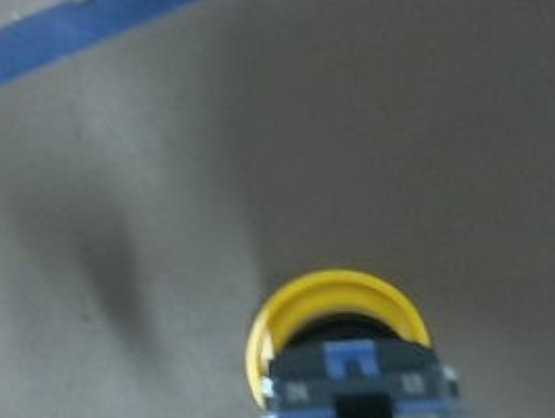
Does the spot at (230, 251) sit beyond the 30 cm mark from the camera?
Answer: no
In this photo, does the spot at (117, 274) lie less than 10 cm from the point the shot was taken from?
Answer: no
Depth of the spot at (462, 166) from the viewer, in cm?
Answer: 20 cm
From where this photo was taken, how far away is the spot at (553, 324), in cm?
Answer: 21 cm
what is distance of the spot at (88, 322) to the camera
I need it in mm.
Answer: 207 mm
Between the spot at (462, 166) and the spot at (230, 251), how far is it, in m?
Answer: 0.05 m
